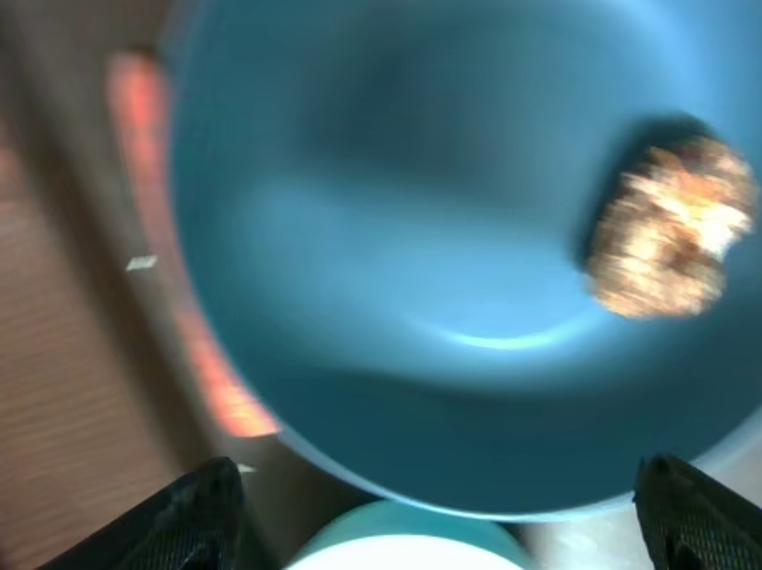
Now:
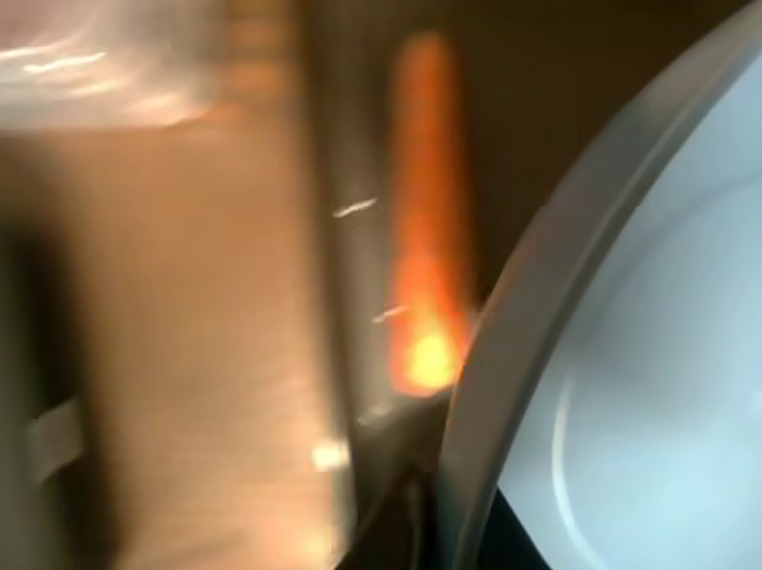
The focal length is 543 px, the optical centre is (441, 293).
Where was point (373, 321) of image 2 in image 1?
[196, 375]
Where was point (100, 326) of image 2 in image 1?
out of view
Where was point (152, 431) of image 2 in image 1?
[30, 551]
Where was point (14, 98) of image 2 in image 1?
out of view
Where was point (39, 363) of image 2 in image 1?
out of view
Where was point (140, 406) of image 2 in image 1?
[9, 530]
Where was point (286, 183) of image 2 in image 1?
[59, 262]
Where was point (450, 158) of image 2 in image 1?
hidden
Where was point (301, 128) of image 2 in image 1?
[51, 200]
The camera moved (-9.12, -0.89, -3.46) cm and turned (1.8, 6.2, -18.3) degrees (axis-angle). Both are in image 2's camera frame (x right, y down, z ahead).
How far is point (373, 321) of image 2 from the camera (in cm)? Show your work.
In image 1: (196, 375)
Lens distortion: small
Corrected for the turn = (196, 375) rotated by (-1.8, -6.2, 18.3) degrees = (104, 302)
Disparity in x = 104 - 373 = -269 px
Pixels from centre = 104 - 441 = -337 px
Depth = (focal length * move right - pixels from centre * move ahead) / disparity = (543 * (-9.12) - (-337) * (-3.46)) / (-269) = (-4952.16 - 1166.02) / (-269) = -6118.18 / (-269) = 22.7 cm
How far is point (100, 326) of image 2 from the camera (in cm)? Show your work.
In image 1: out of view, so can't triangulate
Depth by eye ≈ 22.1 cm
